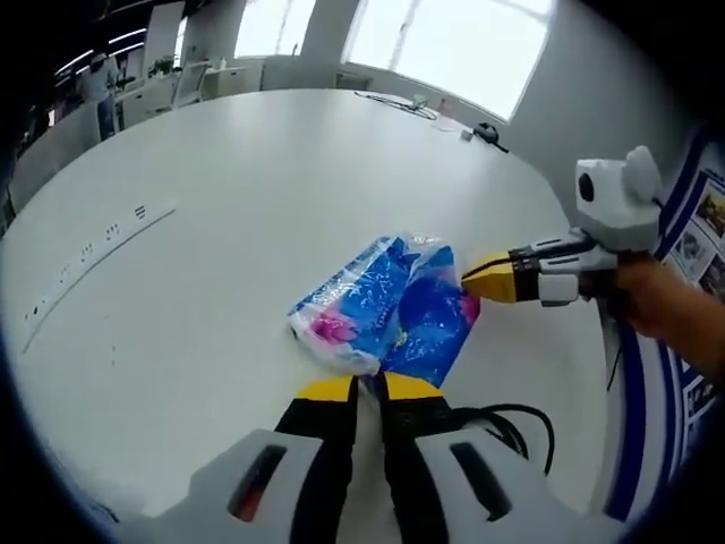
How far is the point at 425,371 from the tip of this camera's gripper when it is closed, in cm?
4.5

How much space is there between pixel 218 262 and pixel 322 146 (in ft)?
0.913

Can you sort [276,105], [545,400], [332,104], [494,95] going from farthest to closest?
[494,95], [332,104], [276,105], [545,400]

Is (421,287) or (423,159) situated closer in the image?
(421,287)

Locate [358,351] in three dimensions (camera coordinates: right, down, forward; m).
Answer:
(-0.006, 0.050, 0.138)

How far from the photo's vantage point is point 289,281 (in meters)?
0.173

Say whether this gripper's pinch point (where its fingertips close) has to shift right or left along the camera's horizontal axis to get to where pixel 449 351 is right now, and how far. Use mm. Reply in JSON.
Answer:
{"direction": "right", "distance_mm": 59}

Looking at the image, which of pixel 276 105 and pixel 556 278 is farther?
pixel 276 105

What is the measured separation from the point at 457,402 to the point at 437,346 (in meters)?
0.046

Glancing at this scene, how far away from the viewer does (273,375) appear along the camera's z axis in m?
0.126

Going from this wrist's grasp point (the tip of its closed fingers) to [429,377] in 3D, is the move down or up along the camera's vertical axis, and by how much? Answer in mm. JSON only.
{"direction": "down", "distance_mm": 20}

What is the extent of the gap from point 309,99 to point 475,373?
0.866 metres

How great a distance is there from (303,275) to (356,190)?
0.489 feet

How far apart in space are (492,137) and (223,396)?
142.9cm

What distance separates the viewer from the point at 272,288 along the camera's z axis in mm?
165

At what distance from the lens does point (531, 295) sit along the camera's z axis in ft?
0.499

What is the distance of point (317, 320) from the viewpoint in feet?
0.490

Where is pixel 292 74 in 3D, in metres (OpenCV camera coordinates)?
(-0.425, -1.089, 0.949)

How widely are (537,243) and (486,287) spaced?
71 millimetres

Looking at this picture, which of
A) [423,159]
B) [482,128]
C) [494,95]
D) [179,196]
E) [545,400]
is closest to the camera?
[545,400]

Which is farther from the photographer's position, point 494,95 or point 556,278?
point 494,95

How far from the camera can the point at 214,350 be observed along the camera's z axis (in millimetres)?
122

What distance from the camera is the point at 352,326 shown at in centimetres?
15.0

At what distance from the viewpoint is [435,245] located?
0.642 feet

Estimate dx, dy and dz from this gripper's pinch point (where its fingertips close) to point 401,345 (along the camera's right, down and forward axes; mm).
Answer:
(24, -2, 24)

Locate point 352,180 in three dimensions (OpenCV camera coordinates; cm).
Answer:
(-2.1, -11.6, 29.9)

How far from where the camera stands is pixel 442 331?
0.162 m
